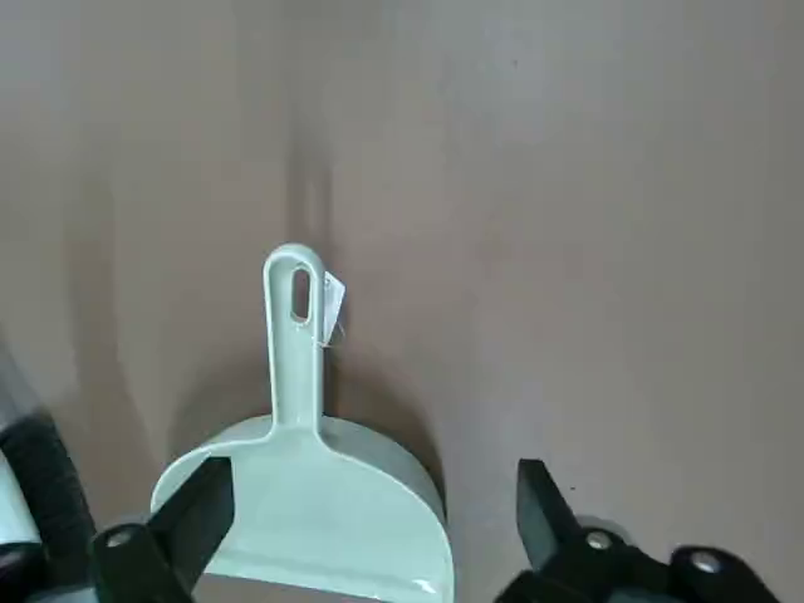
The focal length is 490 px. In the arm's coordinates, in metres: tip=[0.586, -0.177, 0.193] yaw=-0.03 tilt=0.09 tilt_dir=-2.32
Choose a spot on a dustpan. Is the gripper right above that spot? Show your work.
Dustpan: at (339, 511)
Going straight down, the gripper lands at: (414, 326)
Gap right in the image ≈ -0.059 m
Gap up in the image ≈ -0.150 m
Image right, in the arm's axes = (cos(yaw), sin(yaw)) = (cos(-0.03), sin(-0.03)) = (1.000, -0.030)
Image up, in the arm's axes = (-sin(yaw), cos(yaw)) = (0.030, 1.000)
Move = gap right × image right + gap up × image up = -0.059 × (1.000, -0.030) + (-0.150) × (0.030, 1.000) = (-0.064, -0.148) m
Goal = tip + move = (0.586, -0.177) + (-0.064, -0.148) = (0.522, -0.325) m
Length of the move = √((-0.064)² + (-0.148)²) = 0.161 m
Lined up (within 0.02 m)? 0.161 ≥ 0.02, so no
